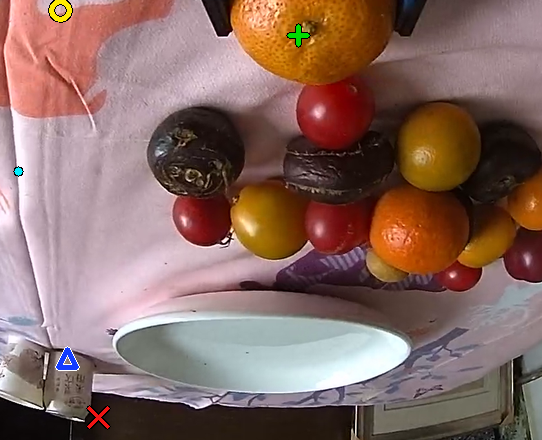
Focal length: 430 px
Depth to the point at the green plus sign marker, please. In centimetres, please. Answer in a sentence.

The distance between the lens and the point at the green plus sign marker is 9.2 centimeters.

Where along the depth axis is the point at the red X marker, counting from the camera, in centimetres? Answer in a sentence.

Along the camera's viewing axis, the point at the red X marker is 110.3 centimeters out.

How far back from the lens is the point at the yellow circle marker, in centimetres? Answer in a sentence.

The point at the yellow circle marker has a depth from the camera of 12.0 centimeters.

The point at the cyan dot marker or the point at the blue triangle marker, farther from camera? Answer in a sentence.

Comparing how far the point at the cyan dot marker and the point at the blue triangle marker are from the camera, the farther is the point at the blue triangle marker.

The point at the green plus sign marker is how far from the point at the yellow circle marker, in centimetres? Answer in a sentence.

The 3D distance between the point at the yellow circle marker and the point at the green plus sign marker comes to 8.9 centimeters.

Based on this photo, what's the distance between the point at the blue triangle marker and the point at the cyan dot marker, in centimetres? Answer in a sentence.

A straight line from the point at the blue triangle marker to the point at the cyan dot marker would be 38.8 centimeters long.

